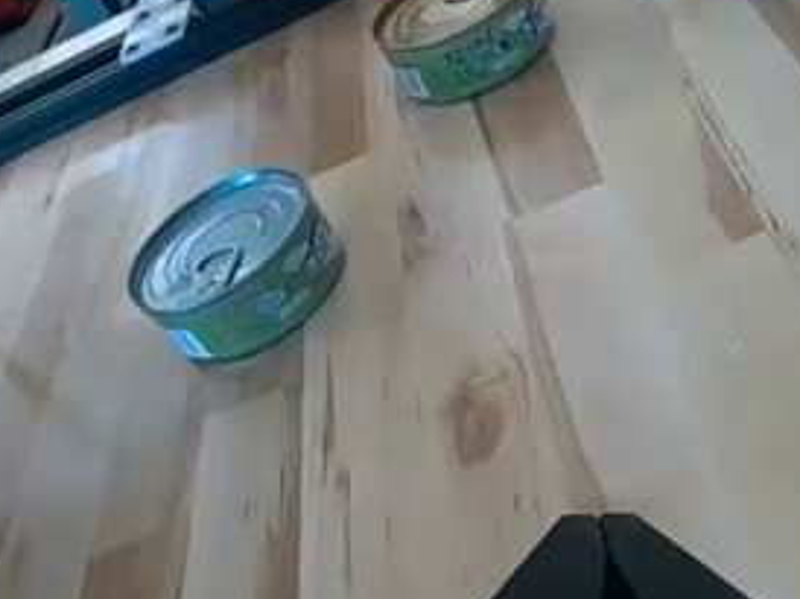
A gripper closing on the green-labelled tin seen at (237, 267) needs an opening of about 7.7 cm.
